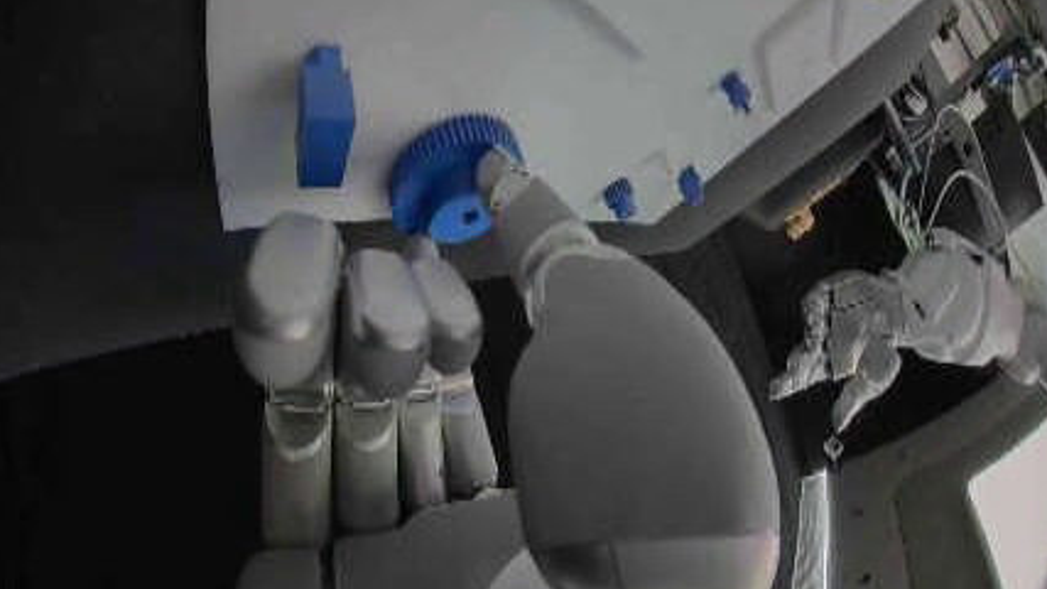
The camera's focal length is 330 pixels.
End to end, the blue block near x=324, y=84 spans about 3.1 centimeters.
Relative to the camera, the blue block near x=324, y=84 sits at a depth of 6.6 centimeters.
The distance between the camera and the blue gear near x=435, y=180 comes out to 12.1 centimeters.
